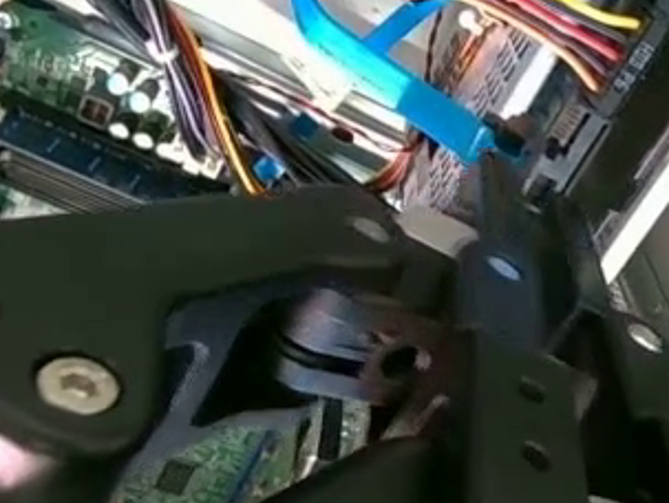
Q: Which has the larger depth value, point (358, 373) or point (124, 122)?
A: point (124, 122)
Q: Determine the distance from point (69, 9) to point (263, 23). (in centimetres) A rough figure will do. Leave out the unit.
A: 7
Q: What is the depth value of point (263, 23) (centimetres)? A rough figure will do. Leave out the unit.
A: 34
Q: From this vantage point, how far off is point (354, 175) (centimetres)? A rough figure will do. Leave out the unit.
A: 30
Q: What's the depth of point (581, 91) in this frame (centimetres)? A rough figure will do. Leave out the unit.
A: 19
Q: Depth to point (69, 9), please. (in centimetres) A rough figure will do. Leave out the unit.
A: 34
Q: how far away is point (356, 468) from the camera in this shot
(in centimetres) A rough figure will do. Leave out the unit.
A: 9
